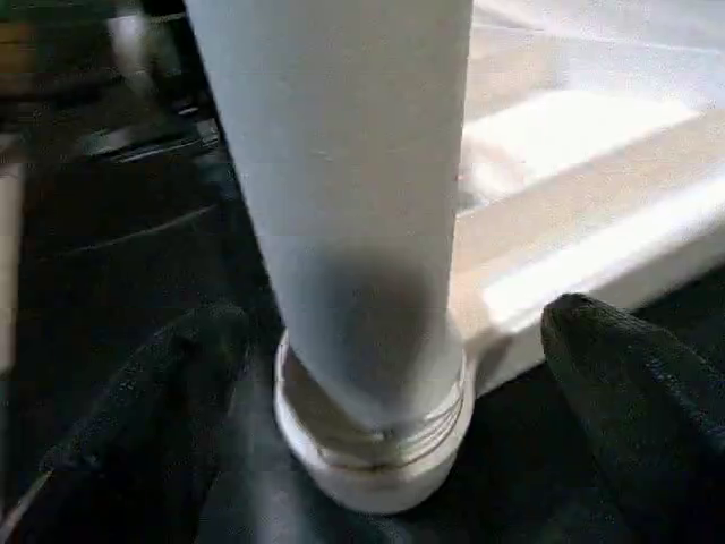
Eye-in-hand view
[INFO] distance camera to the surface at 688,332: 0.166 meters
